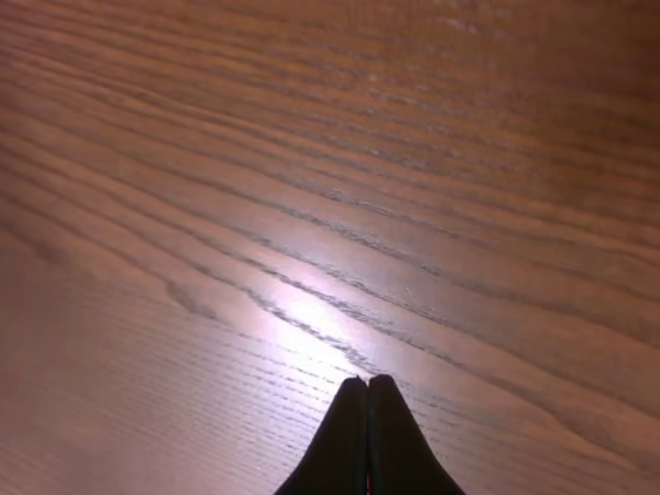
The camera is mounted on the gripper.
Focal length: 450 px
Question: Camera distance of point column 399, row 248 in cm? Round it. Answer in a sentence.
Answer: The camera sees point column 399, row 248 at a depth of 17 centimetres.

Question: Judging from the image, how far is point column 646, row 138 from point column 92, row 410 in cm? Round it. Answer in a sentence.
Answer: In the real scene, point column 646, row 138 and point column 92, row 410 are separated by 29 centimetres, point to point.

Question: What depth does the camera see point column 407, row 261 at in cm? Round it. Answer in a sentence.
Answer: The photo places point column 407, row 261 at a depth of 17 centimetres.

Question: how far is it point column 399, row 140 to point column 110, row 209
Measure in cm. Round it. Answer in a sentence.
Answer: The distance separating point column 399, row 140 and point column 110, row 209 is roughly 14 centimetres.

Question: Which is the far one, point column 110, row 209 or point column 92, row 410? Answer in a sentence.
Answer: Looking at point column 110, row 209 and point column 92, row 410, the one further back is point column 92, row 410.

Question: What distance is point column 646, row 138 from the camera at in cm? Round it. Answer in a sentence.
Answer: Point column 646, row 138 appears at a camera distance of 13 centimetres.

Question: What distance is point column 321, row 160 from the camera at in cm? Round it. Answer in a sentence.
Answer: Along the camera's viewing axis, point column 321, row 160 is 18 centimetres out.

Question: I need to know if point column 399, row 140 is closer than 11 centimetres to the camera. (yes/no)
Answer: No

